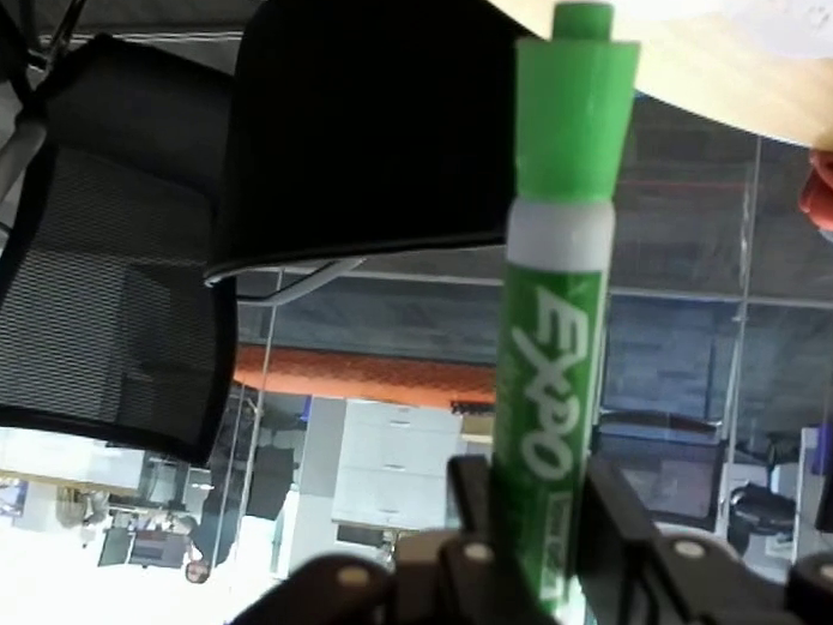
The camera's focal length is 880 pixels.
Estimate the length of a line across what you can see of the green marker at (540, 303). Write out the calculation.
Actual span ≈ 1.6 cm
Edge pixels: (503, 301), (604, 308)
Span in the image = √((604 - 503)² + (308 - 301)²) = 101 px
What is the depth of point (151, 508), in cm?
487.6
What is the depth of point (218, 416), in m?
1.71
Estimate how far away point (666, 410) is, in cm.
391.9
